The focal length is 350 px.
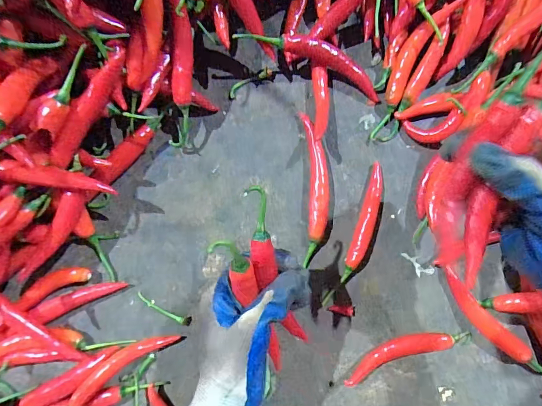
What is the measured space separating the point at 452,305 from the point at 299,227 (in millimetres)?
196

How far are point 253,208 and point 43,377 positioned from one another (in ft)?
0.932

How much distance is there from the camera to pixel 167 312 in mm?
394

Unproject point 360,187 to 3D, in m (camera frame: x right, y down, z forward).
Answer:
(0.103, -0.018, 0.391)

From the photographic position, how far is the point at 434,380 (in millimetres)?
377

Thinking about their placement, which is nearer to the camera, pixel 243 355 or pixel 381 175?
pixel 243 355

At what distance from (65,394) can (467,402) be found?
1.413ft

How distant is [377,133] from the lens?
39.1 centimetres

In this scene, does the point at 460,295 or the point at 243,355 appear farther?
the point at 460,295

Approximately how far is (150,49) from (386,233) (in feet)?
1.009

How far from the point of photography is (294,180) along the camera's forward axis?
398 millimetres

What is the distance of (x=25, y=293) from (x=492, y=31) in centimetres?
57.1

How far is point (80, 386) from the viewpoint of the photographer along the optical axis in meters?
0.374

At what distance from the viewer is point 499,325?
36.0 cm

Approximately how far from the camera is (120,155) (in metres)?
0.391

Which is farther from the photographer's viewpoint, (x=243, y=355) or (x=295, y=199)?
(x=295, y=199)

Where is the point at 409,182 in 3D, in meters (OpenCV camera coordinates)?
(0.159, -0.024, 0.388)

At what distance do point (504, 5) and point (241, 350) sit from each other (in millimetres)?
417

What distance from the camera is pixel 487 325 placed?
0.358 m

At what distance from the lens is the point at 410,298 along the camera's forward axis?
382 millimetres

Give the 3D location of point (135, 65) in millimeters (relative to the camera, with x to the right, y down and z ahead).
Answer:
(-130, -133, 354)
